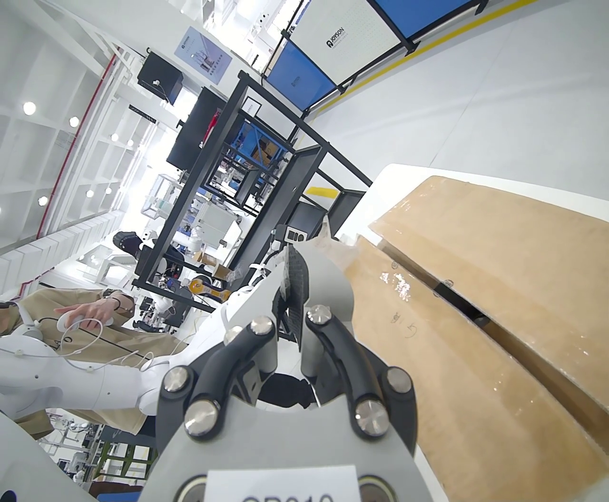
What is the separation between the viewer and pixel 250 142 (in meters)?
2.85

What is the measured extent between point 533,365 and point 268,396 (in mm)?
945

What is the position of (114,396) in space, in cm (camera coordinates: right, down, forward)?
(-34.5, 28.6, 41.4)

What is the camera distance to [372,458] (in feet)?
0.18

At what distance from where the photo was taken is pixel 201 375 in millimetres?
66

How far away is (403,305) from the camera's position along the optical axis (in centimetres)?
27.5

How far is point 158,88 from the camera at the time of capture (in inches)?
108.85

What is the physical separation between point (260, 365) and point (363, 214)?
1.939 feet

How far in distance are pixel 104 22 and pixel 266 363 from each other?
4199 millimetres

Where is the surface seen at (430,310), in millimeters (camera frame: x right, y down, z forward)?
(145, 71, 246)

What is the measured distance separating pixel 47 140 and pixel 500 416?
5.62 meters

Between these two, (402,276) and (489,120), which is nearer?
(402,276)

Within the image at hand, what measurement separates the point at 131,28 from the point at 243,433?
4.11 m

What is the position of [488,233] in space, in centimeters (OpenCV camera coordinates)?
(19.8, -1.2, 22.8)

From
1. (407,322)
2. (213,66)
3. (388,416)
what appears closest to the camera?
(388,416)

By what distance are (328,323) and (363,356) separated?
0.050ft

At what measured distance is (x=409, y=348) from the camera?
0.808 ft

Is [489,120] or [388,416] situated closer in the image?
[388,416]

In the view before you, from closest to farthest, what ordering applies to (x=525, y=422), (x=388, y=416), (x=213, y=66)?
1. (x=388, y=416)
2. (x=525, y=422)
3. (x=213, y=66)

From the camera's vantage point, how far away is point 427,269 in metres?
0.26

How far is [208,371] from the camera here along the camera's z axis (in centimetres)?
6.6

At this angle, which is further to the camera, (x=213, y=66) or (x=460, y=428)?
(x=213, y=66)

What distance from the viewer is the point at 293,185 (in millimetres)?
874
